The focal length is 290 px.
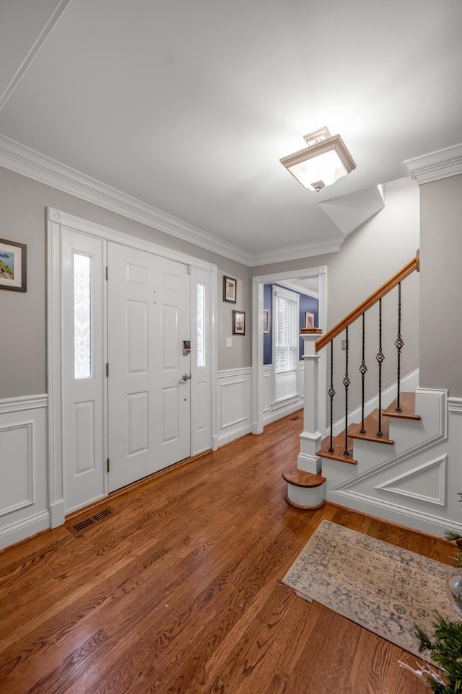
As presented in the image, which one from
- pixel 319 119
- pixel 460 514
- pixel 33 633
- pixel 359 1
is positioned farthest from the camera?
pixel 460 514

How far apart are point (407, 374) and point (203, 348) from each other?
2189 millimetres

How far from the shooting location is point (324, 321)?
3494 millimetres

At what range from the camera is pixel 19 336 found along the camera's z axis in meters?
1.92

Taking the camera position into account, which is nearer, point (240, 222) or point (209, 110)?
point (209, 110)

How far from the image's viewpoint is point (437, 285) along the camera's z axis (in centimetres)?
199

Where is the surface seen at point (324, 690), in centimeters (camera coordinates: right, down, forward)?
(35, 130, 110)

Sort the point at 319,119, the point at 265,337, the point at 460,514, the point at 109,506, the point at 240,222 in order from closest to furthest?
the point at 319,119, the point at 460,514, the point at 109,506, the point at 240,222, the point at 265,337

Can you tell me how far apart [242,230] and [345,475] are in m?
2.57

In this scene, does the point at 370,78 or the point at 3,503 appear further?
the point at 3,503

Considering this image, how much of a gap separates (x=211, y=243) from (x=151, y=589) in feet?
10.2

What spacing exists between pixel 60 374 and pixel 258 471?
2.02m

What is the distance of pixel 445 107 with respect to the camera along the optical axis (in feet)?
5.06

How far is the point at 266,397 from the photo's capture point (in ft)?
14.8

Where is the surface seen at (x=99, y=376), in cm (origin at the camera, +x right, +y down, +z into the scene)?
(-107, 24, 236)

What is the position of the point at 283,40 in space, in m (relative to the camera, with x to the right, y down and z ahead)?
(0.21, -1.25, 1.19)

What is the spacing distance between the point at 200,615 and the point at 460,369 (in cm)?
208

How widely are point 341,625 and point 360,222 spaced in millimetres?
3381

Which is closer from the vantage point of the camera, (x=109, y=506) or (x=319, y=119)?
(x=319, y=119)

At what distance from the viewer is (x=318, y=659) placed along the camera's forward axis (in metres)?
1.21

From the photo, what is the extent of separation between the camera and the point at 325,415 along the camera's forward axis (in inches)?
140

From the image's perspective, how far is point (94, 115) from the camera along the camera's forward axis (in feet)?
5.17

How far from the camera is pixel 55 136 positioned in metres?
1.74
